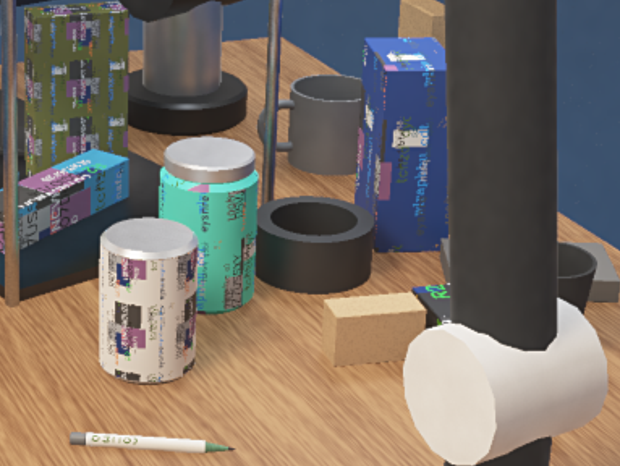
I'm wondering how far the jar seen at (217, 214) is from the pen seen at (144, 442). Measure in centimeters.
24
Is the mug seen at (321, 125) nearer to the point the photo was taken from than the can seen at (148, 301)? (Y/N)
N
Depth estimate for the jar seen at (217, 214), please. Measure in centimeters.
141
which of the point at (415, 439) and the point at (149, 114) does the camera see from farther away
point at (149, 114)
